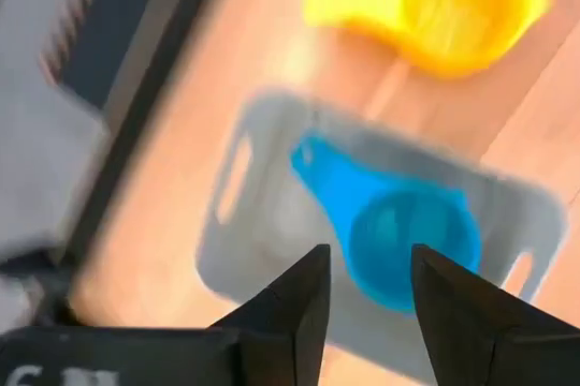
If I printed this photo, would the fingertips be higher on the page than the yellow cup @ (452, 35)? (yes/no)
no
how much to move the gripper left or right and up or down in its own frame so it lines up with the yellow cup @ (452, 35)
62 mm right, 76 mm up
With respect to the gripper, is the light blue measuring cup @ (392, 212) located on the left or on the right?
right
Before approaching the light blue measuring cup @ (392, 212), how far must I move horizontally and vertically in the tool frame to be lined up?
27 mm right, 34 mm down
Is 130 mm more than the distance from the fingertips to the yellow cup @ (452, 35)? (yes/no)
no
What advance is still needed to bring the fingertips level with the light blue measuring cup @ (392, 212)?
119 mm
